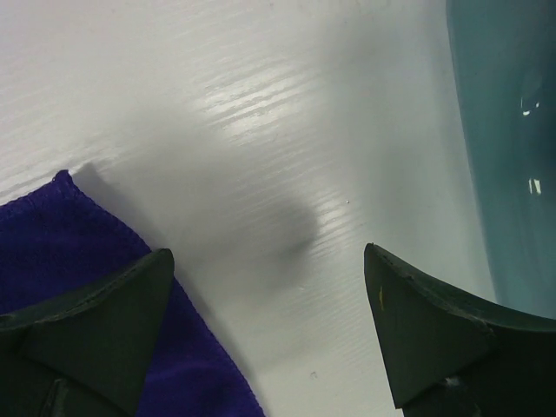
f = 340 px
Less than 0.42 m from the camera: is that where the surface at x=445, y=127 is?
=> yes
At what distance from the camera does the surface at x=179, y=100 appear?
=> 0.149 m
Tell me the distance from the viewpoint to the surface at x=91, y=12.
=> 0.134 m
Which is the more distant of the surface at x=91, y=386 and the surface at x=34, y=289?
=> the surface at x=34, y=289
